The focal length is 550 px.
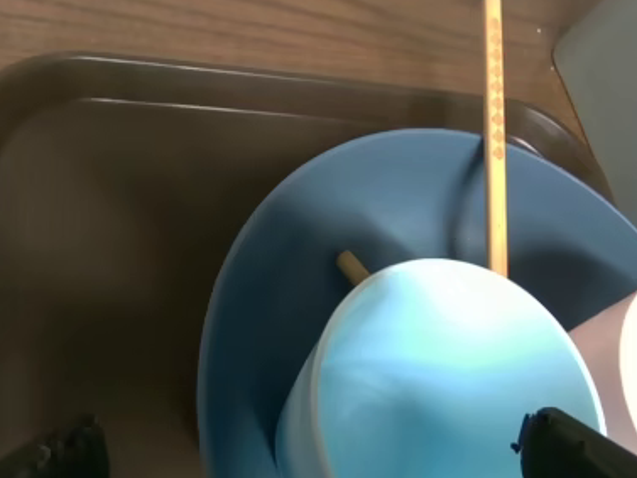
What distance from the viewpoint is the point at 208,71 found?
25.0 cm

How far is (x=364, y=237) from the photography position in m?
0.234

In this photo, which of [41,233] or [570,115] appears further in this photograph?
[570,115]

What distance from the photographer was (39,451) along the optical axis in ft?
0.253

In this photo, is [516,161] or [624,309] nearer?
[624,309]

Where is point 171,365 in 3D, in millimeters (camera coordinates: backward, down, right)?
(-199, 46, -54)

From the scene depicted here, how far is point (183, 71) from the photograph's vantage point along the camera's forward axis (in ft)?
0.809

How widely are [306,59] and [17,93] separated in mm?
139

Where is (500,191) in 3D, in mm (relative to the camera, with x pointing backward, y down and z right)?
(-213, -18, 71)

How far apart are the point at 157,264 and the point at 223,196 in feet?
0.139

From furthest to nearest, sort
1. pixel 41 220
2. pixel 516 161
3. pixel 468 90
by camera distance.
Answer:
pixel 468 90 > pixel 516 161 > pixel 41 220

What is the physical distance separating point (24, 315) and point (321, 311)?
110 mm

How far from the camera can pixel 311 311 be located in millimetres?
219

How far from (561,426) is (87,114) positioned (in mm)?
219

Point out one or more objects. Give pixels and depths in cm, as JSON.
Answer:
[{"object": "cup", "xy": [443, 397], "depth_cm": 19.0}]

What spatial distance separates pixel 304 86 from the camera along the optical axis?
0.265 m

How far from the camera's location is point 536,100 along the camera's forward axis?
1.091ft

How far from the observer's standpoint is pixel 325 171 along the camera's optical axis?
0.200 meters
